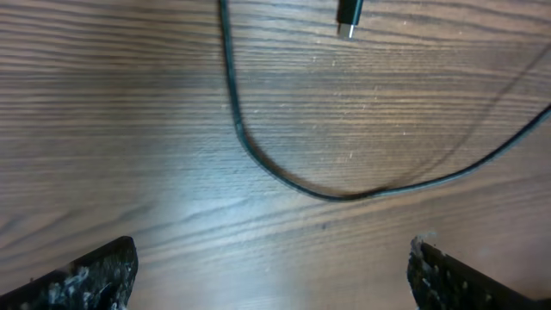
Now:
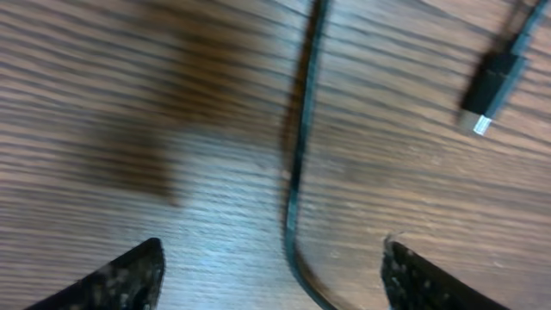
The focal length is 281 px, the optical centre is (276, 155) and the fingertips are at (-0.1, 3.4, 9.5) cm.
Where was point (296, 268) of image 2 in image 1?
[255, 157]
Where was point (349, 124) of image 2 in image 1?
[263, 48]
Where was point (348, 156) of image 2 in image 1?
[269, 70]
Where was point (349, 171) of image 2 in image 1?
[273, 81]
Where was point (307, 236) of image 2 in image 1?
[257, 132]
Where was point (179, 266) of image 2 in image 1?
[176, 168]
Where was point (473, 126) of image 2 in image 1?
[348, 33]
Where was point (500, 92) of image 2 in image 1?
[358, 4]
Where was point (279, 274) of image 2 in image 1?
[245, 163]
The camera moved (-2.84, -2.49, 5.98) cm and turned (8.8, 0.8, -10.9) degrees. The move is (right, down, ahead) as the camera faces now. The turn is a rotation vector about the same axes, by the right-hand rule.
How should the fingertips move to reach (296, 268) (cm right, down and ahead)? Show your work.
In image 1: (255, 157)
Lens distortion: small
Corrected for the turn = (255, 157) rotated by (-8.8, -0.8, 10.9) degrees = (247, 196)
Parallax in y = 196 − 268 = -72 px
Pixels from centre = 196 − 155 = 41 px
Depth = (focal length × move down − pixels from centre × move ahead) ÷ parallax = (281 × (-2.49) − 41 × 5.98) ÷ (-72) = (-699.69 − 245.18) ÷ (-72) = -944.87 ÷ (-72) = 13.1 cm
Right of the camera = (x − centre x) × depth ÷ focal length = (296 − 276) × 13.1 ÷ 281 = 0.9 cm
Down from the camera = (y − centre y) × depth ÷ focal length = (268 − 155) × 13.1 ÷ 281 = 5.3 cm
Offset = (right, down, depth) − fingertips = (0.9, 5.3, 13.1) − (-0.1, 3.4, 9.5) = (1.0, 1.9, 3.6) cm
Between the fingers? no
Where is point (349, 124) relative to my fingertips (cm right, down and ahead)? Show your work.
In image 1: (263, 48)
Lens distortion: small
Corrected for the turn = (263, 48) rotated by (-8.8, -0.8, 10.9) degrees = (275, 94)
Parallax in x = 275 − 349 = -74 px
Pixels from centre = 275 − 276 = -1 px
Depth = (focal length × move right − pixels from centre × move ahead) ÷ parallax = (281 × (-2.84) − (-1) × 5.98) ÷ (-74) = (-798.04 − (-5.98)) ÷ (-74) = -792.06 ÷ (-74) = 10.7 cm
Right of the camera = (x − centre x) × depth ÷ focal length = (349 − 276) × 10.7 ÷ 281 = 2.8 cm
Down from the camera = (y − centre y) × depth ÷ focal length = (124 − 155) × 10.7 ÷ 281 = -1.2 cm
Offset = (right, down, depth) − fingertips = (2.8, -1.2, 10.7) − (-0.1, 3.4, 9.5) = (2.9, -4.6, 1.2) cm
Between the fingers? no
